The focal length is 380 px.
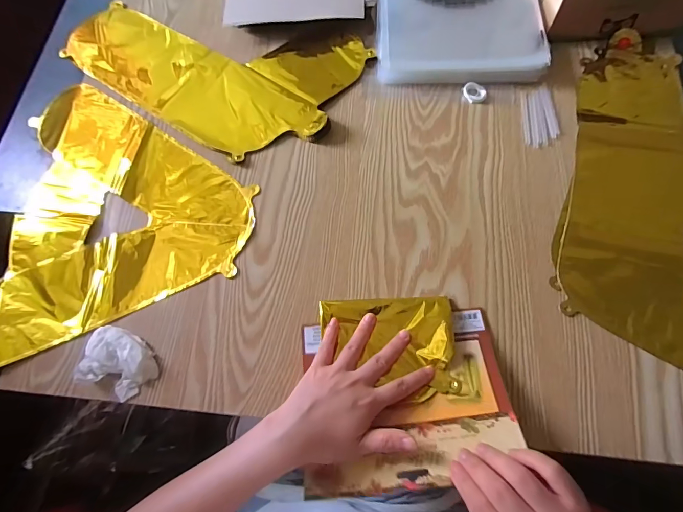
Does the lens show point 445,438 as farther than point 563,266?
No

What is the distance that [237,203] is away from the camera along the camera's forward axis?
469 millimetres

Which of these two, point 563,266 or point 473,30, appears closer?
point 563,266

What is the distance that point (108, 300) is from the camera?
1.460 feet

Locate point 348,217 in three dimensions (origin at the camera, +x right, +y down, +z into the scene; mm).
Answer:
(9, -45, 454)

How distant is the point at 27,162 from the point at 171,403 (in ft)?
1.365

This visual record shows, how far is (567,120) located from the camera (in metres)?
0.482

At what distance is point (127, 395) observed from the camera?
0.395m

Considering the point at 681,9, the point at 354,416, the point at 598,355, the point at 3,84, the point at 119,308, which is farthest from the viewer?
the point at 3,84

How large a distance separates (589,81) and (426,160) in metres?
0.250

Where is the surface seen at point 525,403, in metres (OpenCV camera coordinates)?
(0.182, 0.147, 0.364)

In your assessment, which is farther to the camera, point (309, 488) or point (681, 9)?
point (681, 9)

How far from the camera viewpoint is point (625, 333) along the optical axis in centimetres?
38.8

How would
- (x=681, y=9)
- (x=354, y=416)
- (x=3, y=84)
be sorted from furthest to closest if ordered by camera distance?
(x=3, y=84)
(x=681, y=9)
(x=354, y=416)

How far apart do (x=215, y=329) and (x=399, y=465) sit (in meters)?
0.234

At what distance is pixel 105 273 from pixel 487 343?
1.438 ft

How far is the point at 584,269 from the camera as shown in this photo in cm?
40.9

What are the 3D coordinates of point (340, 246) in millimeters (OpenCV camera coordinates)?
(-1, -10, 442)

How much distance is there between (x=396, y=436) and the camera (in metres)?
0.316

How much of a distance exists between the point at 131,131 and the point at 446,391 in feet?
1.680

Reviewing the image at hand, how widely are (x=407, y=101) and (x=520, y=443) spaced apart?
420 millimetres

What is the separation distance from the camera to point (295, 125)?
49.8 cm

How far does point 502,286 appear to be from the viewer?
0.411 metres
